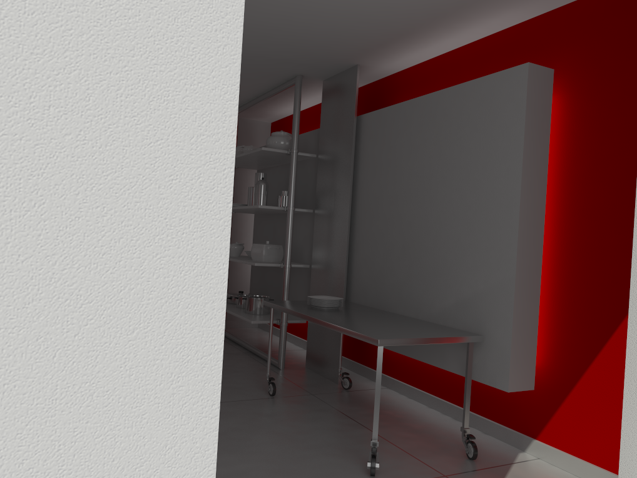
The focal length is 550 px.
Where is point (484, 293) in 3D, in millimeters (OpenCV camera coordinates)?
(960, 318, 3218)

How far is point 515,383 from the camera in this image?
3042 millimetres

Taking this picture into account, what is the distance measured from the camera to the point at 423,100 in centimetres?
382

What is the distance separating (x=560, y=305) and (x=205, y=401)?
2.77m

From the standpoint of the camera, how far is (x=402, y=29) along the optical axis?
371 centimetres

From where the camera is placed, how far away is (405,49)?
4.09 metres

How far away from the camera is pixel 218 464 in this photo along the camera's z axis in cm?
281

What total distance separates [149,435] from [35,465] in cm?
14

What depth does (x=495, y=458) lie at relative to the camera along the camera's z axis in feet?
10.2

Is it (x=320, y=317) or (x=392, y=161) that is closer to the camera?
(x=320, y=317)

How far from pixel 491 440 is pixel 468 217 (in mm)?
1377

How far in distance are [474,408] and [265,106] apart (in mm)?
3959

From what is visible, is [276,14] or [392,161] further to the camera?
[392,161]

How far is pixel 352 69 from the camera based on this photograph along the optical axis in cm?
456

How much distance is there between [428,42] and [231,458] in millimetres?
2994

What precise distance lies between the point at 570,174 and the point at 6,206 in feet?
9.93

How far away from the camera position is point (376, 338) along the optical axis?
282 cm

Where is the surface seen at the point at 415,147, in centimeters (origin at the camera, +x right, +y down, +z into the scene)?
(67, -64, 387)

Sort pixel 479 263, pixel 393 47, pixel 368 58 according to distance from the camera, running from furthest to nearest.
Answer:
1. pixel 368 58
2. pixel 393 47
3. pixel 479 263

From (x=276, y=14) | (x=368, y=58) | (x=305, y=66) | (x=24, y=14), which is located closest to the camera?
(x=24, y=14)

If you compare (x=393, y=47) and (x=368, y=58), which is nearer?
(x=393, y=47)

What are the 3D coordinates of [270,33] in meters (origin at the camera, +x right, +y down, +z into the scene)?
(-0.34, -1.45, 3.92)

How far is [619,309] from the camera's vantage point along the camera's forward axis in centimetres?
280
